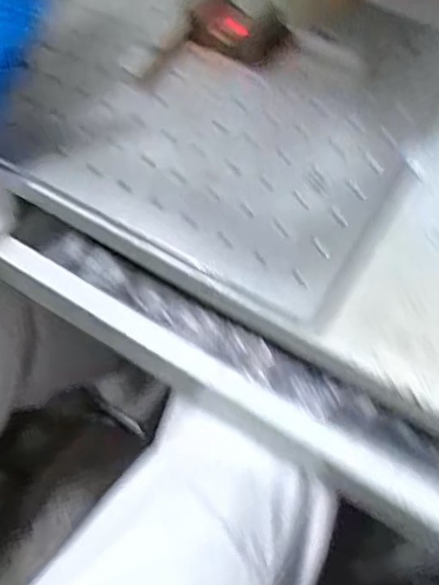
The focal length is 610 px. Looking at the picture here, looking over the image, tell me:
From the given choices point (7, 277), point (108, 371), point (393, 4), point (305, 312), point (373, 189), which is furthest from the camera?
point (108, 371)

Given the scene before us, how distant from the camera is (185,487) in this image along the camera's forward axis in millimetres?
436

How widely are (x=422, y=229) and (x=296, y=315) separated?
0.323 feet

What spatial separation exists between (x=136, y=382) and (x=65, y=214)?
20.60 inches

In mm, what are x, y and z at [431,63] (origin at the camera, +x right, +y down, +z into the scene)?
(151, -163, 426)

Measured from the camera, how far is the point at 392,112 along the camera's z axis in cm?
41.3

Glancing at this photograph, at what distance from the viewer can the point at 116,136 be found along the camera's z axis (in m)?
0.404

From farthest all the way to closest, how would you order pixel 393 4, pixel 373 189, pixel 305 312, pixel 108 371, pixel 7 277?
pixel 108 371 → pixel 393 4 → pixel 7 277 → pixel 373 189 → pixel 305 312

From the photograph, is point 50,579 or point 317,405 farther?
point 50,579

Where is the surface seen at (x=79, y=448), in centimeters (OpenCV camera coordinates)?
(-23.3, 25.9, 102.6)

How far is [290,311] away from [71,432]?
762 mm

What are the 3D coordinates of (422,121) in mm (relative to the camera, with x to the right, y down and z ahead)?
(140, -117, 413)

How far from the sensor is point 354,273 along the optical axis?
0.359 metres

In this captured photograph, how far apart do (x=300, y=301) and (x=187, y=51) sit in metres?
0.203

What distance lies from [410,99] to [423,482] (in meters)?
0.252

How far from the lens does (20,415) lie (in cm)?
99.7

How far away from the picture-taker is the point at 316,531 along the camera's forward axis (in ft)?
1.432

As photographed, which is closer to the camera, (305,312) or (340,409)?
(305,312)

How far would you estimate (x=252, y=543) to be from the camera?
1.343 ft

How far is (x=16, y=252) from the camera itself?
1.345 ft

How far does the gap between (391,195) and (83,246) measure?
0.217 metres

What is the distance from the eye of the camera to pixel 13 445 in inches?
39.13
